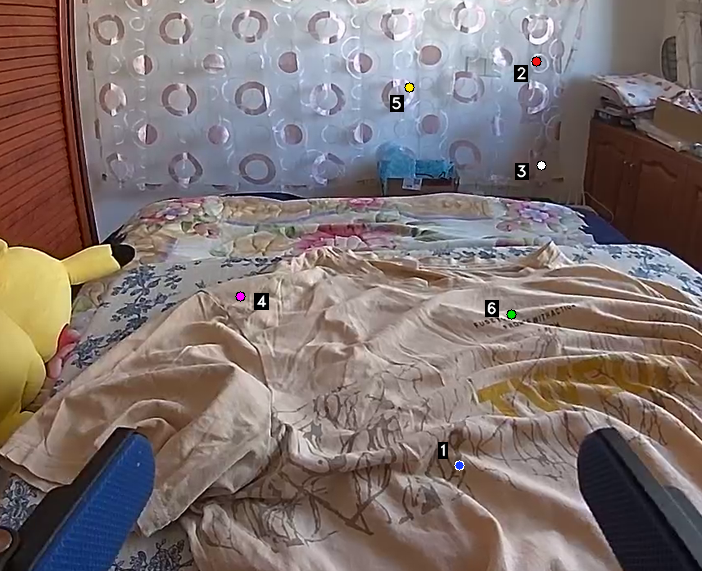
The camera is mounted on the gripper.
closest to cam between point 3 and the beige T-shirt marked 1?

Between point 3 and the beige T-shirt marked 1, the one that comes first in depth is the beige T-shirt marked 1.

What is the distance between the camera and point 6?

The z-distance from the camera to point 6 is 0.43 m.

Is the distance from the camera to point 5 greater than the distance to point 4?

Yes.

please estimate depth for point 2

From the viewpoint of this photo, point 2 is 2.00 m away.

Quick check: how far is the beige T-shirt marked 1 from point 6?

The distance of the beige T-shirt marked 1 from point 6 is about 0.19 m.

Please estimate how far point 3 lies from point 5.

The straight-line distance between point 3 and point 5 is 0.73 m.

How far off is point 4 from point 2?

The distance of point 2 from point 4 is about 2.08 m.

